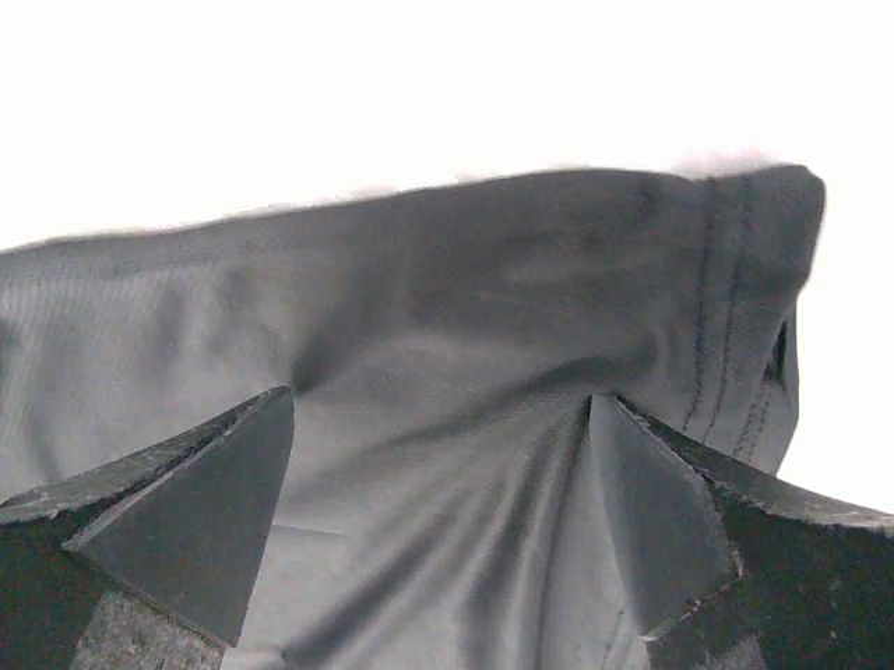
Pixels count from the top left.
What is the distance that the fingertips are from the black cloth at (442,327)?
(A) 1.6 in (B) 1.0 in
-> (B) 1.0 in
